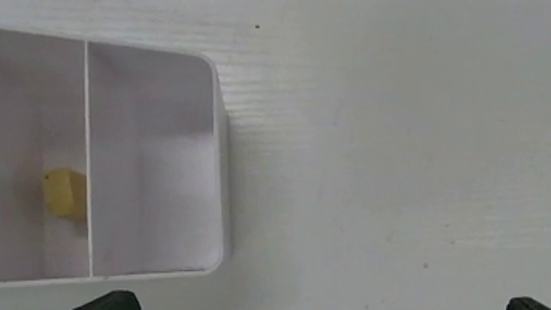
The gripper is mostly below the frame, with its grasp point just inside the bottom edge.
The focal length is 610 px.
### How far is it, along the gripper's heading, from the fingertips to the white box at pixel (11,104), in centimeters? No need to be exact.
13 centimetres

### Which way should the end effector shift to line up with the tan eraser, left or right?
left

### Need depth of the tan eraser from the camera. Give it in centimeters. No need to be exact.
28 centimetres

